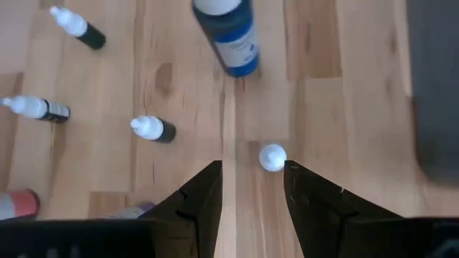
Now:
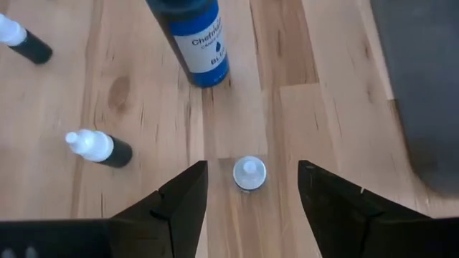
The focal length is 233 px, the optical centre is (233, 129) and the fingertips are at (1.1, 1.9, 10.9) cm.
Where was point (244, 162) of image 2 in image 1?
[267, 149]
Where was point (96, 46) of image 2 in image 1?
[142, 35]
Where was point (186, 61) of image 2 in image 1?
[223, 59]
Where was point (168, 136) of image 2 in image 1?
[205, 119]
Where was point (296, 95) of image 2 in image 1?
[319, 87]
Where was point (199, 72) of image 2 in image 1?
[234, 66]
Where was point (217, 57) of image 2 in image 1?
[250, 55]
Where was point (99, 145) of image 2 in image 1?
[153, 128]
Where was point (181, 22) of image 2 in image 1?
[223, 33]
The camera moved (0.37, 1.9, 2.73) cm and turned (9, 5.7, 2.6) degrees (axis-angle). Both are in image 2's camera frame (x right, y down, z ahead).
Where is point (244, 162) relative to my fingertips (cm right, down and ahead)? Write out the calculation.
Same point in image 1: (267, 149)
Lens distortion: small
Without the rotation = (267, 149) rotated by (-9, -5.7, -2.6) degrees = (246, 185)
Parallax in y = 185 − 162 = 23 px
Pixels from centre = 185 − 129 = 56 px
Depth = (focal length × move down − pixels from centre × move ahead) ÷ parallax = (233 × 1.9 − 56 × 2.73) ÷ 23 = (442.7 − 152.88) ÷ 23 = 289.82 ÷ 23 = 12.6 cm
Right of the camera = (x − centre x) × depth ÷ focal length = (244 − 233) × 12.6 ÷ 233 = 0.6 cm
Down from the camera = (y − centre y) × depth ÷ focal length = (162 − 129) × 12.6 ÷ 233 = 1.8 cm
Offset = (right, down, depth) − fingertips = (0.6, 1.8, 12.6) − (1.1, 1.9, 10.9) = (-0.5, -0.1, 1.7) cm
If I closed now, would that point be between the fingertips? no
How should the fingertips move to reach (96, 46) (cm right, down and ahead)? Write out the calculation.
Same point in image 1: (142, 35)
Lens distortion: small
Without the rotation = (142, 35) rotated by (-9, -5.7, -2.6) degrees = (116, 77)
Parallax in y = 77 − 46 = 31 px
Pixels from centre = 77 − 129 = -52 px
Depth = (focal length × move down − pixels from centre × move ahead) ÷ parallax = (233 × 1.9 − (-52) × 2.73) ÷ 31 = (442.7 − (-141.96)) ÷ 31 = 584.66 ÷ 31 = 18.9 cm
Right of the camera = (x − centre x) × depth ÷ focal length = (96 − 233) × 18.9 ÷ 233 = -11.1 cm
Down from the camera = (y − centre y) × depth ÷ focal length = (46 − 129) × 18.9 ÷ 233 = -6.7 cm
Offset = (right, down, depth) − fingertips = (-11.1, -6.7, 18.9) − (1.1, 1.9, 10.9) = (-12.2, -8.6, 8.0) cm
If I closed now, would that point be between the fingertips? no
